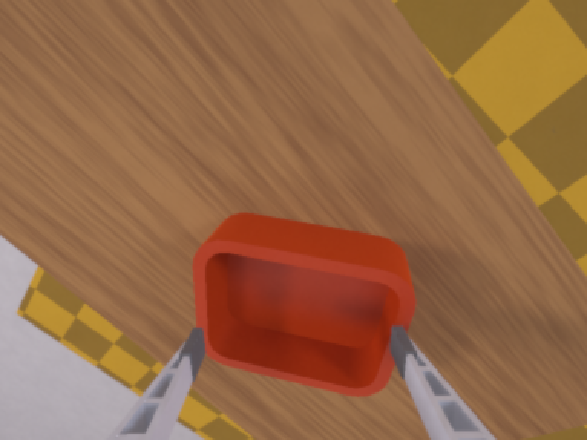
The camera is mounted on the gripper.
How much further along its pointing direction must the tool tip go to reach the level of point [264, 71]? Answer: ~0.028 meters
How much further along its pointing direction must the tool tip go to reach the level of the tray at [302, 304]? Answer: ~0.044 meters
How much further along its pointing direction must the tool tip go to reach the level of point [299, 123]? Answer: ~0.029 meters
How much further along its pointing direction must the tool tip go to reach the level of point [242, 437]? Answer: ~0.086 meters
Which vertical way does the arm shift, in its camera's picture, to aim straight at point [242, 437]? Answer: down
